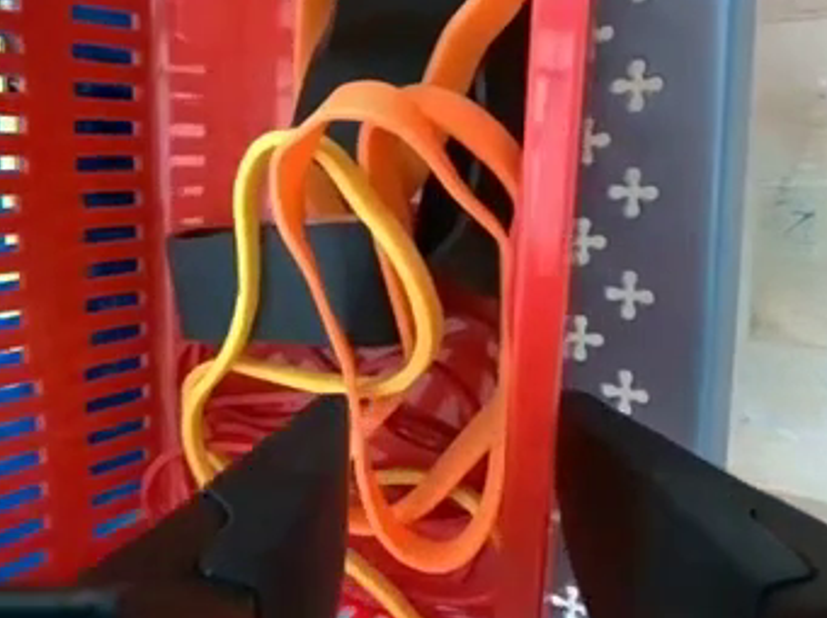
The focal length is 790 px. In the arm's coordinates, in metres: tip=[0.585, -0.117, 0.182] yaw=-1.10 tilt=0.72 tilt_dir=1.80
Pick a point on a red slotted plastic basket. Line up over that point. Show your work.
Red slotted plastic basket: at (54, 166)
Where the gripper would land: (764, 270)
Gap right in the image ≈ -0.104 m
Gap up in the image ≈ 0.032 m
Image right, in the arm's axes = (cos(yaw), sin(yaw)) = (cos(-1.10), sin(-1.10)) = (0.454, -0.891)
Image up, in the arm's axes = (-sin(yaw), cos(yaw)) = (0.891, 0.454)
Move = gap right × image right + gap up × image up = -0.104 × (0.454, -0.891) + 0.032 × (0.891, 0.454) = (-0.019, 0.107) m
Goal = tip + move = (0.585, -0.117) + (-0.019, 0.107) = (0.566, -0.010) m
Length of the move = √((-0.019)² + 0.107²) = 0.109 m
Lined up before moving (within 0.02 m)? 0.109 ≥ 0.02, so no
